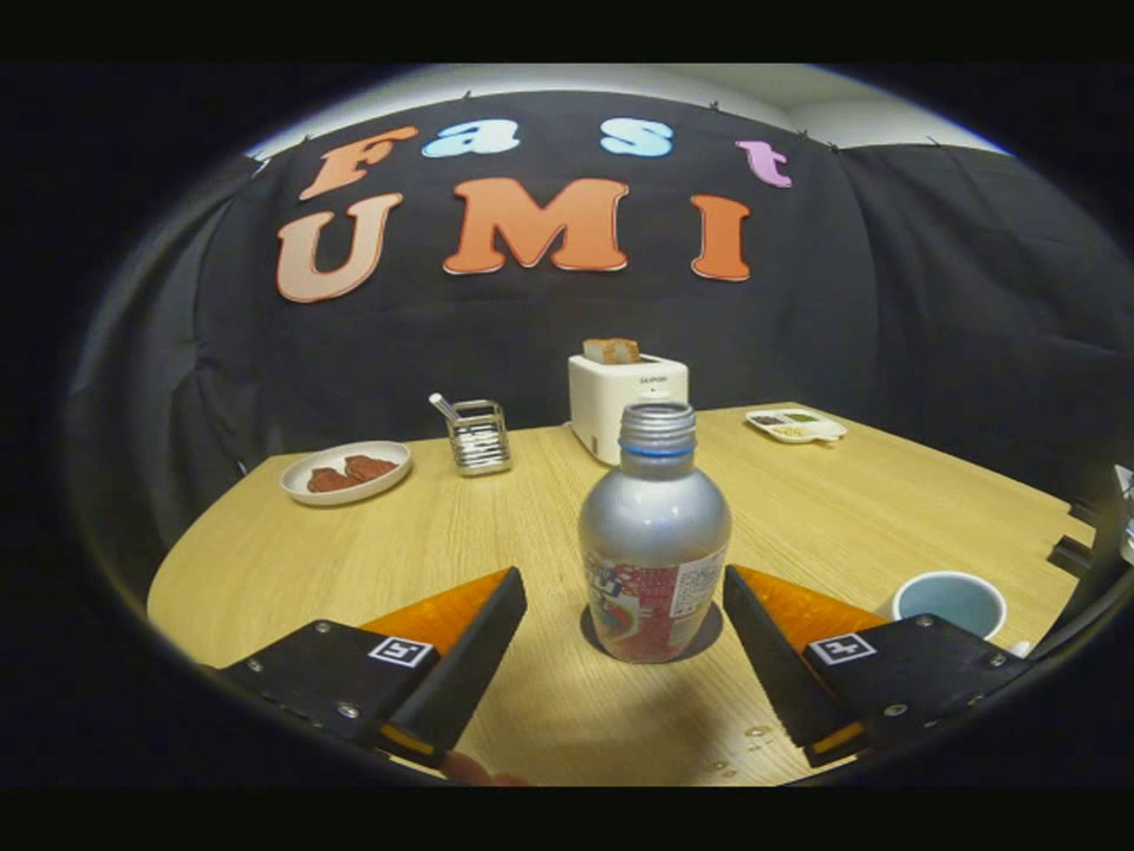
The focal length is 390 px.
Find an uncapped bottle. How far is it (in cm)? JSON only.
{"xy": [655, 551], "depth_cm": 13.7}
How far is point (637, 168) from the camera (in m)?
0.548
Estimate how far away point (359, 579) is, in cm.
24.8
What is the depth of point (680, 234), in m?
0.624
